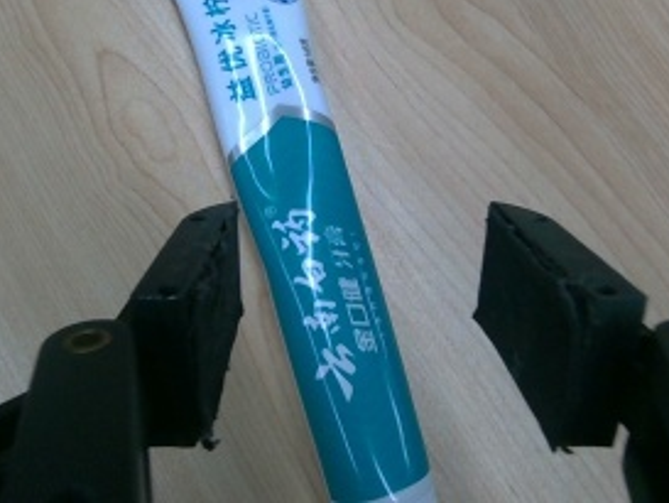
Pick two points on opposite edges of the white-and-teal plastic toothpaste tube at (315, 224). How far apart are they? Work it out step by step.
Physical span ≈ 3.2 cm
Opposite edges: (255, 240), (359, 213)
Span in the image = √((359 - 255)² + (240 - 213)²) = 107 px
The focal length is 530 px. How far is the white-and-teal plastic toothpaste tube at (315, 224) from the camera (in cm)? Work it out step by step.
Depth = focal length × physical span / span in the image = 530 × 3.2 / 107 = 15.9 cm
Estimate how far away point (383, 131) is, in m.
0.183
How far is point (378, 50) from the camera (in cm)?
18.8
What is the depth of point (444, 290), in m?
0.176
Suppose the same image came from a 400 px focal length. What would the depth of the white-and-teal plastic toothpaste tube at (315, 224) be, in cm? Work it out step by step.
Depth = focal length × physical span / span in the image = 400 × 3.2 / 107 = 12.0 cm
